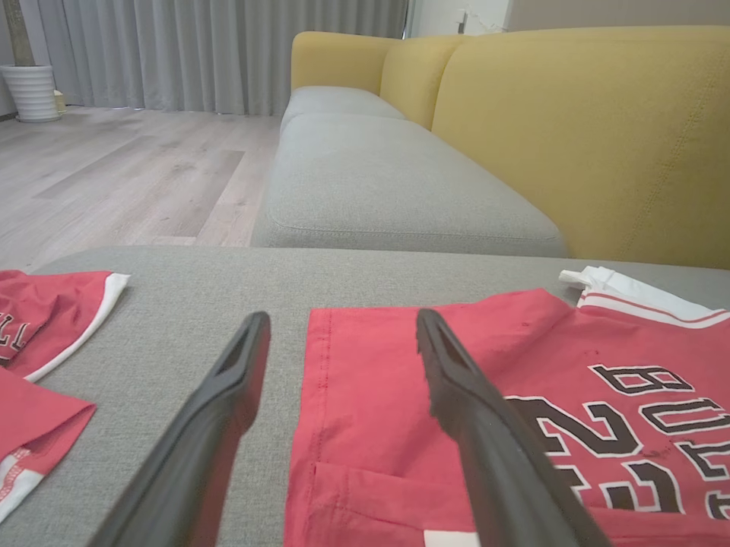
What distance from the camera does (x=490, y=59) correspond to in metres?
1.123

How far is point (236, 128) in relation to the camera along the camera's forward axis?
113.05 inches

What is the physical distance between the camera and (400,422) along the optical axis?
0.218m

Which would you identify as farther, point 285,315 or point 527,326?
point 285,315

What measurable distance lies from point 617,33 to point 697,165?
33.9cm

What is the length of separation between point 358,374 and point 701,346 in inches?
11.69

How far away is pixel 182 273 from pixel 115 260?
0.089 meters

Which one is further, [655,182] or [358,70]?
[358,70]

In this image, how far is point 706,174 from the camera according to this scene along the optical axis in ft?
1.871

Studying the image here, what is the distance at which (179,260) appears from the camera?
0.399m

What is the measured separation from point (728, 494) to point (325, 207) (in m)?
0.557

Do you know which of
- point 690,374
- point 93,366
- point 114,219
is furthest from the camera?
point 114,219

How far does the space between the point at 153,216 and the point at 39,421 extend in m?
1.332

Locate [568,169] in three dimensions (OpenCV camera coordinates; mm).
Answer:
(399, -204, 758)

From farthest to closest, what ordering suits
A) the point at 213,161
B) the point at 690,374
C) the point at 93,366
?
the point at 213,161, the point at 690,374, the point at 93,366

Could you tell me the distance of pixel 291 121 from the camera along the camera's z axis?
1.390m

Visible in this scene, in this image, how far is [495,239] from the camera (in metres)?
0.643

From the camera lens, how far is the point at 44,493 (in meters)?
0.171

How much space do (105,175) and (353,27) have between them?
2547mm

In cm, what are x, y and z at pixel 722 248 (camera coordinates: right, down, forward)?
(60.0, -4.3, 63.9)

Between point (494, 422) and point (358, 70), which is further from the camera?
point (358, 70)

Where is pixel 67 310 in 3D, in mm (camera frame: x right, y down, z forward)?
(-234, 29, 271)

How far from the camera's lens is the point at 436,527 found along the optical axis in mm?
175
